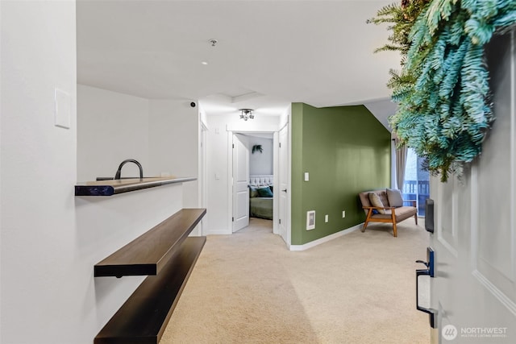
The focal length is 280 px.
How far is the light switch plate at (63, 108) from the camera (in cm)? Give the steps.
Opposite edges: (62, 90), (62, 128)
Real span ≈ 10.3 cm
Span in the image = 128 - 90 = 38 px
Depth = focal length * real span / span in the image = 280 * 10.3 / 38 = 75.9 cm
